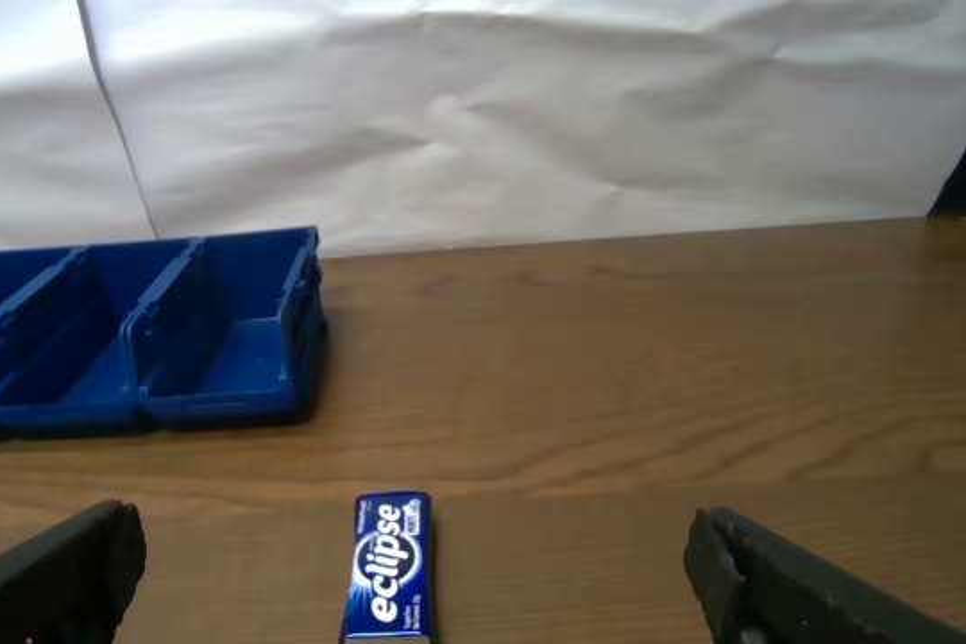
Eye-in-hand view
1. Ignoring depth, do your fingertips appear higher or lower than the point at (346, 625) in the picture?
higher
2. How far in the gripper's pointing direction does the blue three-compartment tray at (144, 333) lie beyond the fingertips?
roughly 9.5 inches
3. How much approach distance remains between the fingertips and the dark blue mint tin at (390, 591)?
roughly 3.7 inches
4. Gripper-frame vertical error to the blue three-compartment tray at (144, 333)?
4.0 inches down
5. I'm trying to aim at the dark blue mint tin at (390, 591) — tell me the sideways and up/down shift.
0.6 inches left, 5.8 inches down
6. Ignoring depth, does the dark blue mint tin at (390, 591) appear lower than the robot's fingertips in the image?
yes
